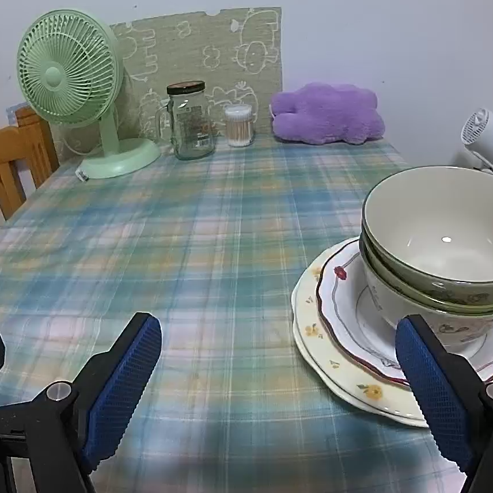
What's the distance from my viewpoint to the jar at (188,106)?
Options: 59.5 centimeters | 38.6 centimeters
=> 59.5 centimeters
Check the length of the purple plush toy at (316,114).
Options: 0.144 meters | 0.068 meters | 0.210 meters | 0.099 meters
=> 0.210 meters
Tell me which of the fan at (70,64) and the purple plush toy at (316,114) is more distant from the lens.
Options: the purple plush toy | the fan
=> the purple plush toy
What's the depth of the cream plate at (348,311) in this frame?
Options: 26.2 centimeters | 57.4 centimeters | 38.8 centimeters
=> 26.2 centimeters
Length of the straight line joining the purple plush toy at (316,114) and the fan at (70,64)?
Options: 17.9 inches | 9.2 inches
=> 17.9 inches
